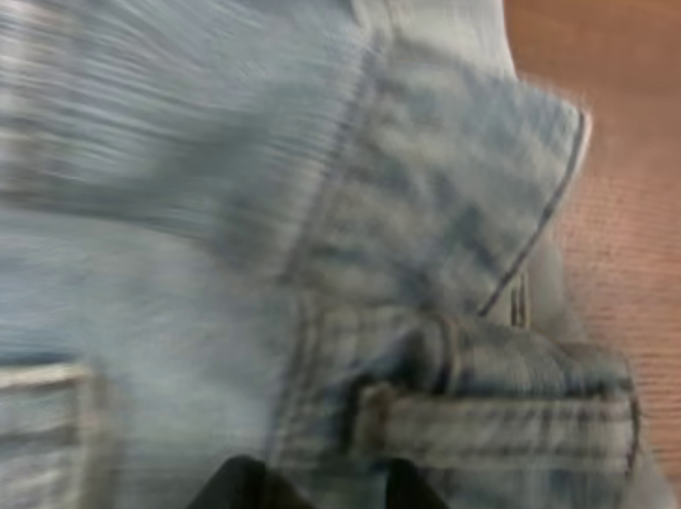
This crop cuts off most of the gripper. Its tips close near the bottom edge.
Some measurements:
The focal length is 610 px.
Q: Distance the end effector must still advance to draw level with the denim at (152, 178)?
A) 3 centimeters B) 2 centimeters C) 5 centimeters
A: C
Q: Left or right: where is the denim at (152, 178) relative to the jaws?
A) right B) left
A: B
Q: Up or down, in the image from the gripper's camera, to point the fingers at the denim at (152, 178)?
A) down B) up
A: B
